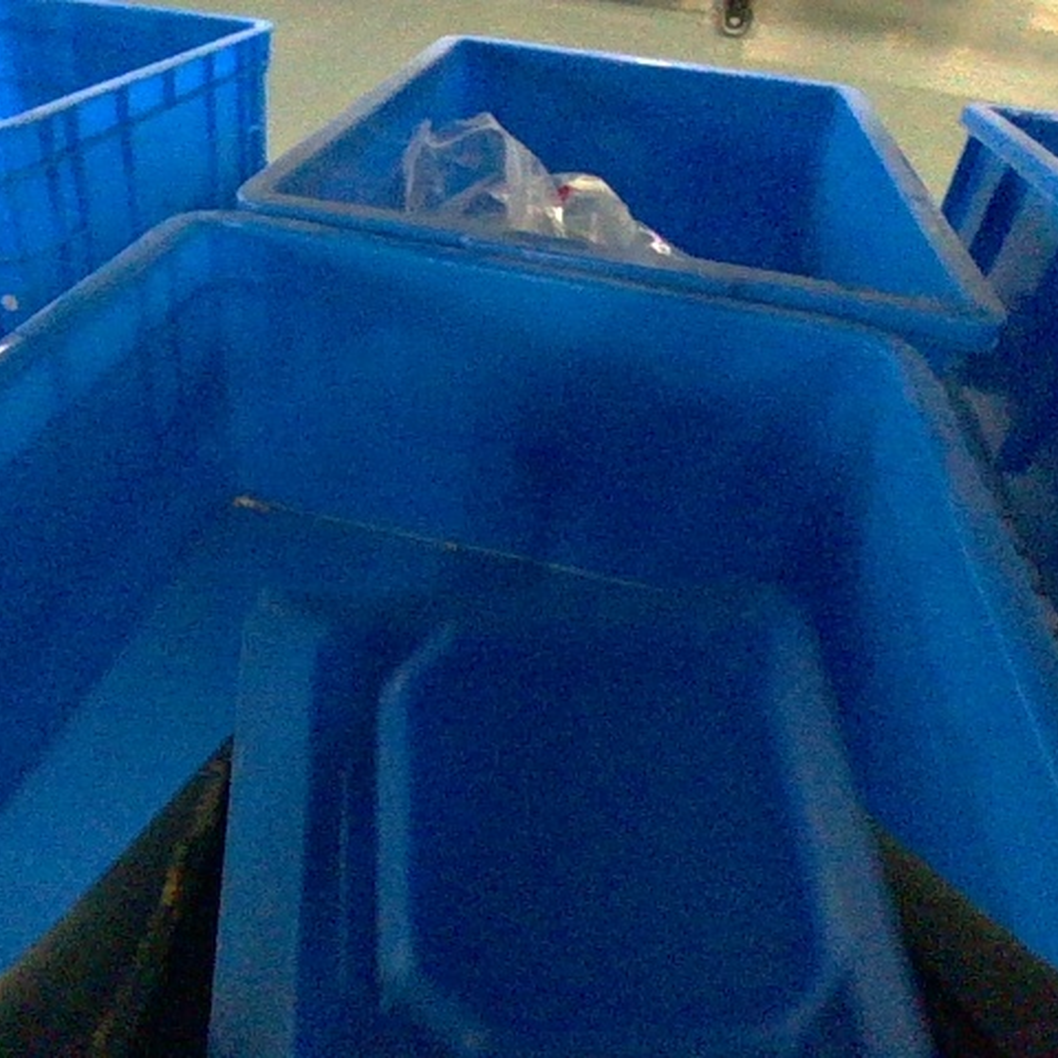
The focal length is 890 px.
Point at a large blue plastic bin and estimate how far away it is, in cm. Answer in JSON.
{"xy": [545, 816], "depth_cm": 6.3}
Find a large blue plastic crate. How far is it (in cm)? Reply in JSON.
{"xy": [36, 131], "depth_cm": 52.1}
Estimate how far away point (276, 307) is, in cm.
41.8
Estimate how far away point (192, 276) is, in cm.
39.7
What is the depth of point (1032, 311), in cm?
55.2
